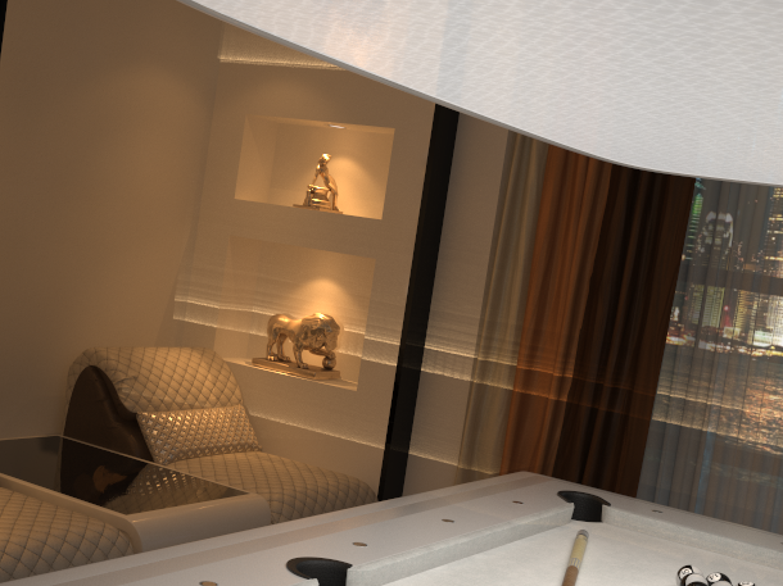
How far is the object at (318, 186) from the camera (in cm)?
471.6
